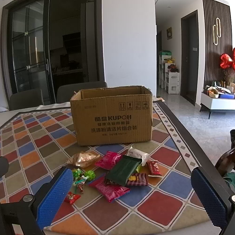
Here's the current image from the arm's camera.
Exceeds 60 centimetres in width: the box near (111, 118)? Return a boolean.
false
